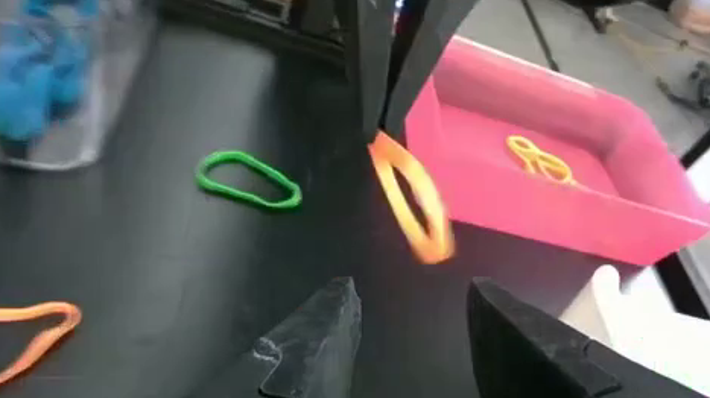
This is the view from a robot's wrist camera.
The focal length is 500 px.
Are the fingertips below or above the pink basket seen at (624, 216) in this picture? In the picture, the fingertips are below the pink basket seen at (624, 216).
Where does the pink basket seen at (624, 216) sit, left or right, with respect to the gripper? From what I can see, right.
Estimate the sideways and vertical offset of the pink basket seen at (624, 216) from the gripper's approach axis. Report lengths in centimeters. The gripper should go 18.5 cm right and 7.9 cm down.
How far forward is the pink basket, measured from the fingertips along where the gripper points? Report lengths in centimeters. 26.6 cm more.
